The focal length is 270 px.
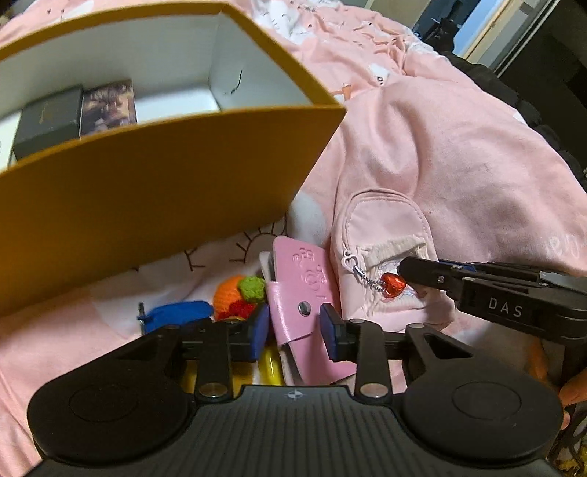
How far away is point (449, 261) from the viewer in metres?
0.183

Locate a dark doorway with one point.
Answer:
(553, 76)

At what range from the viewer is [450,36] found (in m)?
0.911

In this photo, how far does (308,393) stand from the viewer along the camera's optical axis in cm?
6.0

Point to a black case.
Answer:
(48,121)

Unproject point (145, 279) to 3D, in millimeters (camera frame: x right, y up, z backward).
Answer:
(-105, -24, -171)

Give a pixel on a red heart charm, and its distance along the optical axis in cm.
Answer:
(394, 284), 18.2 cm

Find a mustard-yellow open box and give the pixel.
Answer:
[146,191]

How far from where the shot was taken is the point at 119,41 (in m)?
0.171

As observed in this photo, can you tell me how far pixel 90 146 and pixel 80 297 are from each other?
121 mm

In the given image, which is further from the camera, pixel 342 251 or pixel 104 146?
pixel 342 251

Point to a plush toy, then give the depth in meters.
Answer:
(176, 315), 0.133 meters

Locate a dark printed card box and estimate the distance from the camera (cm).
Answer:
[108,106], 19.5 cm

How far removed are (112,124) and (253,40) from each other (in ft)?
0.474

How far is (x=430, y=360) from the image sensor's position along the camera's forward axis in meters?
0.069

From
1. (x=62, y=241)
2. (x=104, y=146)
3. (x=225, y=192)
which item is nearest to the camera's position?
(x=104, y=146)

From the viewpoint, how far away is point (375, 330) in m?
0.094

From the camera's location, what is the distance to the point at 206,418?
50 millimetres

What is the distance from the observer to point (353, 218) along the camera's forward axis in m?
0.200

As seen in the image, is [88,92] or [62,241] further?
[88,92]

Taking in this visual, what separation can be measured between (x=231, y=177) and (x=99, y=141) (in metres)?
0.077

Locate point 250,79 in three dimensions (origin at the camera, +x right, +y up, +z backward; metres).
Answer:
(-0.039, 0.145, -0.206)
